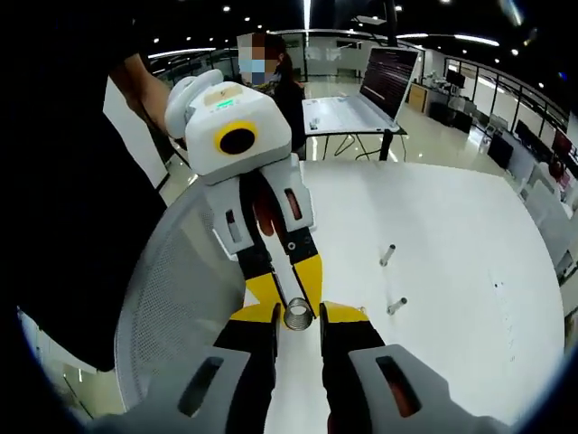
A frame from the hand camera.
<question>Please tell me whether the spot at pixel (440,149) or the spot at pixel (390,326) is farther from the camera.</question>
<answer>the spot at pixel (440,149)</answer>
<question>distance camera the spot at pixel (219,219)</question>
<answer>142 millimetres</answer>
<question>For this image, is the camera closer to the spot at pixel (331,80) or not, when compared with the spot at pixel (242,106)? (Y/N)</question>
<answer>N</answer>
